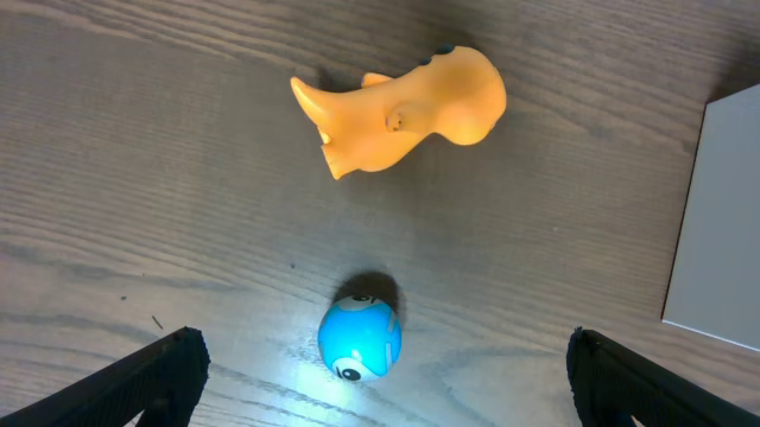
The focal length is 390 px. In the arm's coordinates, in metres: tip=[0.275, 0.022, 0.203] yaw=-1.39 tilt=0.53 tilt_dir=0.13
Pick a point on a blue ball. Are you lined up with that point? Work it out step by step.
Blue ball: at (360, 327)
Going straight down, the gripper lands at: (373, 277)
Offset right in the image: about -0.008 m
Offset up in the image: about -0.028 m
Image right, in the arm's axes = (cos(yaw), sin(yaw)) = (cos(-1.39), sin(-1.39)) = (0.180, -0.984)
Image up, in the arm's axes = (-sin(yaw), cos(yaw)) = (0.984, 0.180)
Move = offset right * image right + offset up * image up = -0.008 * (0.180, -0.984) + (-0.028) * (0.984, 0.180) = (-0.029, 0.003) m
Goal = tip + move = (0.275, 0.022) + (-0.029, 0.003) = (0.246, 0.025) m
Distance to move = sqrt((-0.029)^2 + 0.003^2) = 0.029 m
Lined up (within 0.02 m)? 0.029 >= 0.02, so no
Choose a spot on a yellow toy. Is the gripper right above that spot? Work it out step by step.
Yellow toy: at (444, 100)
Going straight down, the gripper lands at: (373, 277)
Offset right in the image: about 0.047 m
Offset up in the image: about 0.123 m
Image right, in the arm's axes = (cos(yaw), sin(yaw)) = (cos(-1.39), sin(-1.39)) = (0.180, -0.984)
Image up, in the arm's axes = (-sin(yaw), cos(yaw)) = (0.984, 0.180)
Move = offset right * image right + offset up * image up = 0.047 * (0.180, -0.984) + 0.123 * (0.984, 0.180) = (0.129, -0.024) m
Goal = tip + move = (0.275, 0.022) + (0.129, -0.024) = (0.404, -0.002) m
Distance to move = sqrt(0.129^2 + (-0.024)^2) = 0.131 m
Lined up (within 0.02 m)? 0.131 >= 0.02, so no
